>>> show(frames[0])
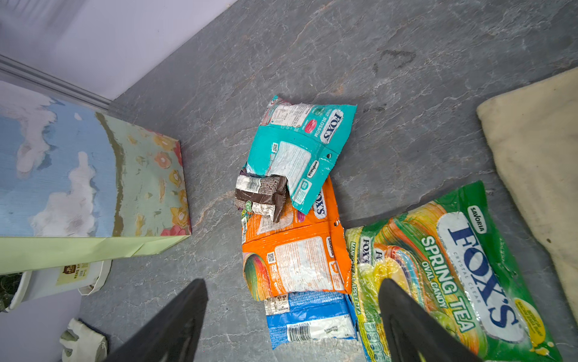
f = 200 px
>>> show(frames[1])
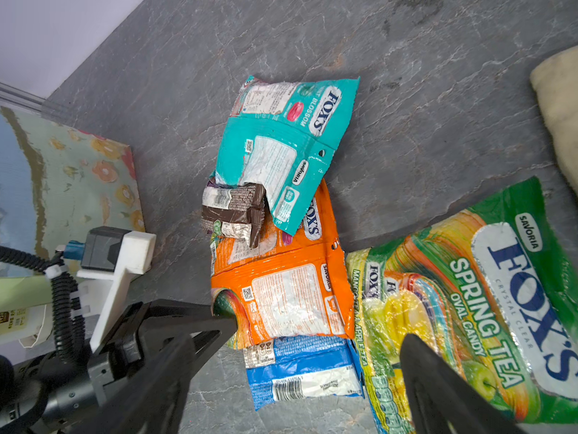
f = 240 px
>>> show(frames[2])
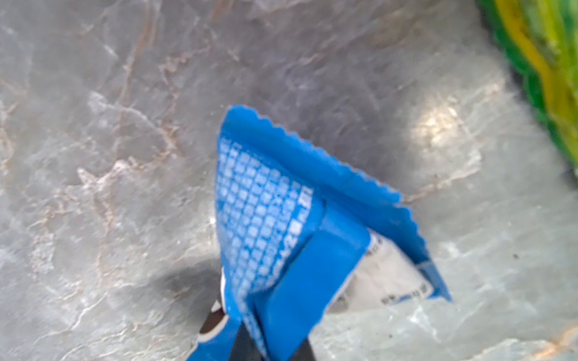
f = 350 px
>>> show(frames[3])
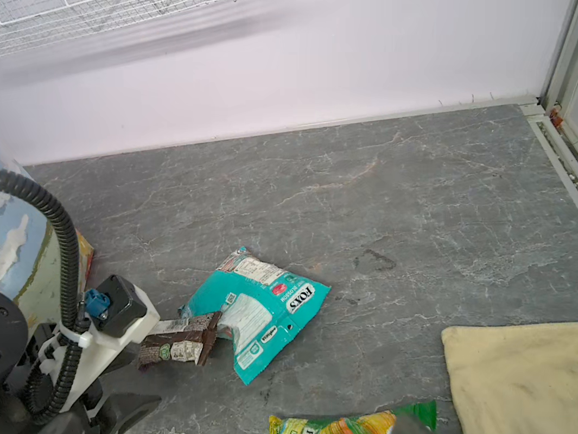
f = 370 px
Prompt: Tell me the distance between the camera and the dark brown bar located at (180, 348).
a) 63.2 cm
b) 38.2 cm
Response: b

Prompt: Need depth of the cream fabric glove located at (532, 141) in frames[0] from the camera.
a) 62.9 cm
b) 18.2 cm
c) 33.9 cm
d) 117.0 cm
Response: b

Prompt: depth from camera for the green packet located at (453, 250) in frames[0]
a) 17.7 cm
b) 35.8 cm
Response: a

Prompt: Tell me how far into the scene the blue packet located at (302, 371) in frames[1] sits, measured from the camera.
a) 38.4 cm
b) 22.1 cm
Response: b

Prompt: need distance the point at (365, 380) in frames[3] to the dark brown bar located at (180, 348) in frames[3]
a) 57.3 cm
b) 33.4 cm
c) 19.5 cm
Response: c

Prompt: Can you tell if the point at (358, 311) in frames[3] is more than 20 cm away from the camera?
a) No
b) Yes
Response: b

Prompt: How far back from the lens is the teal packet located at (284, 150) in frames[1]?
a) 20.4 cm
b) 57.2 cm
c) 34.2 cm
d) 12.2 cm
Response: a

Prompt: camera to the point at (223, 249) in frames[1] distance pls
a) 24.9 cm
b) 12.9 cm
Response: a

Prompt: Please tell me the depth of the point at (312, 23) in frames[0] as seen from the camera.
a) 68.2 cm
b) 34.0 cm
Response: b

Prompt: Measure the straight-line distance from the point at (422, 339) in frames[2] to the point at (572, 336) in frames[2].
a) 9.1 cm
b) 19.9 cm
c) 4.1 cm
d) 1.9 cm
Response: c

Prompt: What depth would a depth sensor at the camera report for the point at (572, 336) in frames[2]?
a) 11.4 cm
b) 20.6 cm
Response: a

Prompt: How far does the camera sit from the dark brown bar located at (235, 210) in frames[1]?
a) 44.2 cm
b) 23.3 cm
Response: b

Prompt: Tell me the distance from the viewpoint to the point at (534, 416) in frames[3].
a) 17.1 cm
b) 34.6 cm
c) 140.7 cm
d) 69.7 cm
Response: b

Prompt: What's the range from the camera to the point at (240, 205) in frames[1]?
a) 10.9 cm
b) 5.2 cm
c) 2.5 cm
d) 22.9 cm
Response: d

